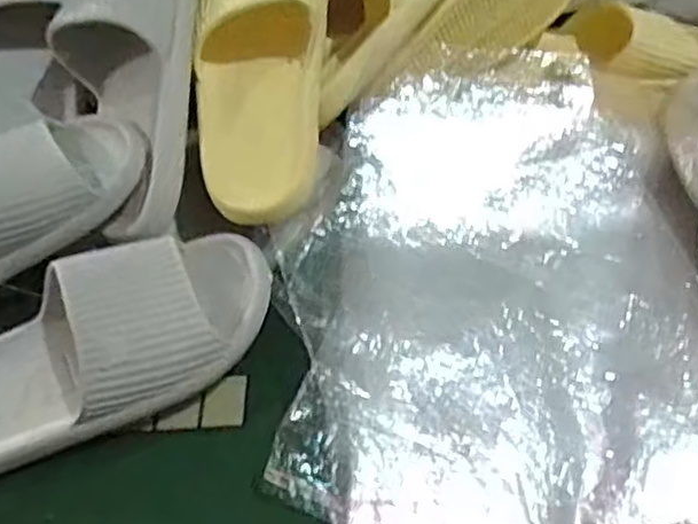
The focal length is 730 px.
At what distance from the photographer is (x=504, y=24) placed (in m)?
0.634

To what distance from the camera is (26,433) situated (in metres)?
0.486

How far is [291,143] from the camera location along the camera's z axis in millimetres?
547

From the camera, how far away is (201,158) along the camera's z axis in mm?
553

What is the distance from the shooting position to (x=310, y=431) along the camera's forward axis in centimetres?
46.4

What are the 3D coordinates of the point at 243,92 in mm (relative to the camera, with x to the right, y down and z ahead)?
(-78, -128, 560)

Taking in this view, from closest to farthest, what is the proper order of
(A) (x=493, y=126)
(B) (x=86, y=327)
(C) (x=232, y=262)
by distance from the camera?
(B) (x=86, y=327) → (C) (x=232, y=262) → (A) (x=493, y=126)

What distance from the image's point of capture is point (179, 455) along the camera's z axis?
0.504m

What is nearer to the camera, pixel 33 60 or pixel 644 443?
pixel 644 443

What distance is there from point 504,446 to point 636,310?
0.486 feet

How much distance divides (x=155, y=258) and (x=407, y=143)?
0.212m

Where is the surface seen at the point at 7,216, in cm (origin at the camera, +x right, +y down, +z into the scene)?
(-23.0, -3.1, 51.4)

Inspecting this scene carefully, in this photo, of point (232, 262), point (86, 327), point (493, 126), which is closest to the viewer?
point (86, 327)

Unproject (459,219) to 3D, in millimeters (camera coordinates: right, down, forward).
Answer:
(86, -32, 553)

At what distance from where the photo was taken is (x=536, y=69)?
60.2 cm

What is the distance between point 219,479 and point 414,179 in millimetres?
260

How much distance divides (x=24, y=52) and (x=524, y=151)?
0.416m

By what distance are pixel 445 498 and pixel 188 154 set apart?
1.014ft

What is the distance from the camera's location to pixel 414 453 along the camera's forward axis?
457 millimetres

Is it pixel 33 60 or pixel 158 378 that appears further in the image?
pixel 33 60

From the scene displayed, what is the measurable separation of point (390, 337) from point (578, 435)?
142 millimetres

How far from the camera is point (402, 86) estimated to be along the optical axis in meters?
0.584

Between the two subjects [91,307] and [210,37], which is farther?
[210,37]
